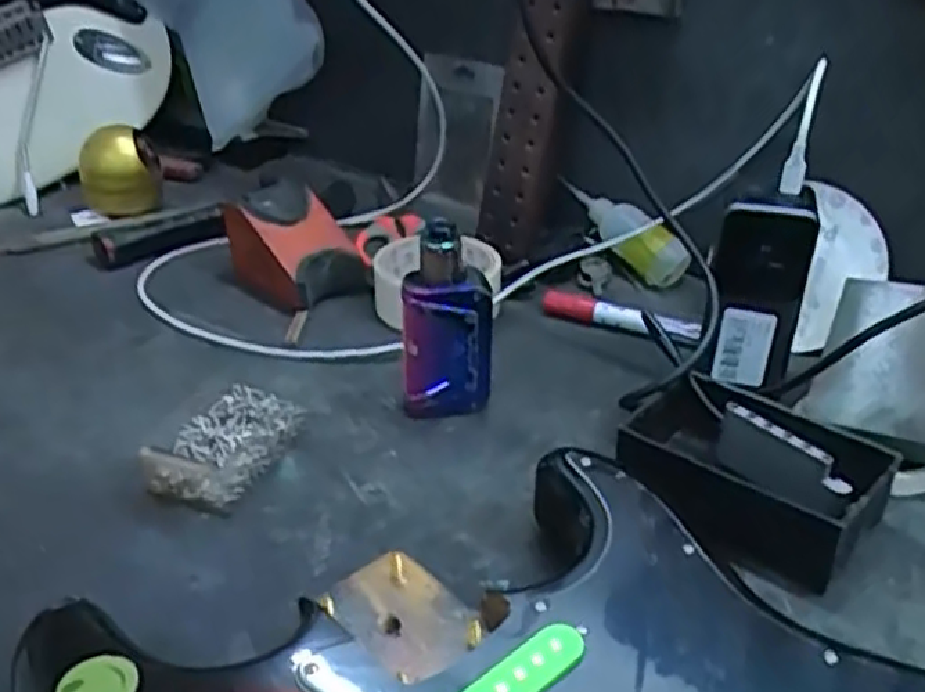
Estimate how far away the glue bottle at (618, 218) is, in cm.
73.2
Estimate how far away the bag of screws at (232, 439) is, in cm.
51.8
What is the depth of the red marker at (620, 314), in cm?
66.7
